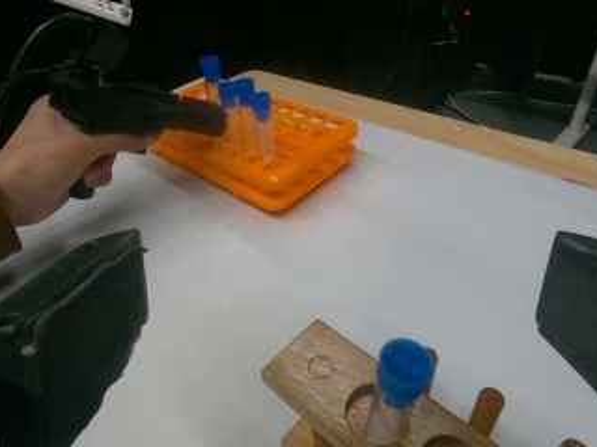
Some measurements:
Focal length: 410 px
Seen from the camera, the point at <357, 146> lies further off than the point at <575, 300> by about 14.9 inches.
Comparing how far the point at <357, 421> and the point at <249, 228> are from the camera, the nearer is the point at <357, 421>.
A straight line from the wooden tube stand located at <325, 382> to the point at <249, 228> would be 8.8 inches long.
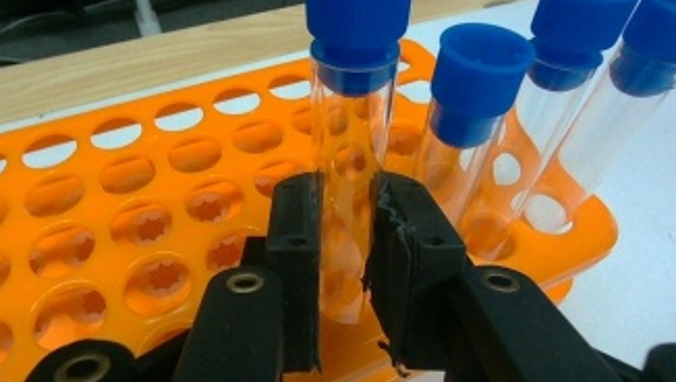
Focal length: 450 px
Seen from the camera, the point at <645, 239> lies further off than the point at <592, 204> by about 2.1 inches.
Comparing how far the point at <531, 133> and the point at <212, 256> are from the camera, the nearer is the point at <531, 133>.
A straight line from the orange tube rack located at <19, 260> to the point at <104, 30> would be 65.6 inches long.
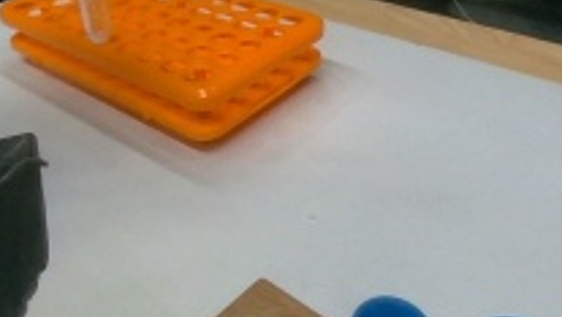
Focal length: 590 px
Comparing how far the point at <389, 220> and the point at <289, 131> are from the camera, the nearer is the point at <389, 220>.
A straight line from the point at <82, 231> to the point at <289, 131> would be 5.6 inches long.
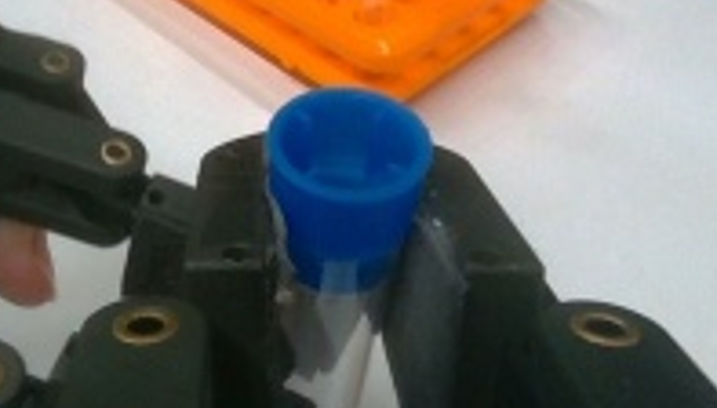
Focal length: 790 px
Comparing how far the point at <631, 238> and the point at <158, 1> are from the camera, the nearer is the point at <631, 238>.
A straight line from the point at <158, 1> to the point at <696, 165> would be 10.5 inches long.
